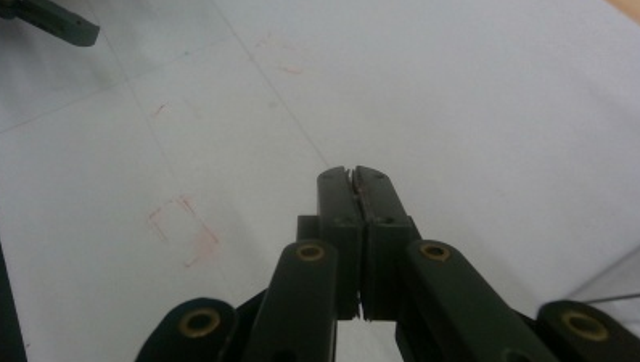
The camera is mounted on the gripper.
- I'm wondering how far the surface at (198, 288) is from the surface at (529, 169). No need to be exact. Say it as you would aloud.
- Two hundred thirty millimetres.
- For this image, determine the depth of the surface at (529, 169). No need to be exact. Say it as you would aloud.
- Two hundred forty millimetres.
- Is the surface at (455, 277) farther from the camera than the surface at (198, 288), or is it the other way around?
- The surface at (198, 288).
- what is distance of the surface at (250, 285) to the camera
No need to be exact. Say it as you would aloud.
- Two hundred five millimetres.
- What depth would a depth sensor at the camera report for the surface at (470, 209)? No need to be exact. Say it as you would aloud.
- Two hundred twenty-seven millimetres.
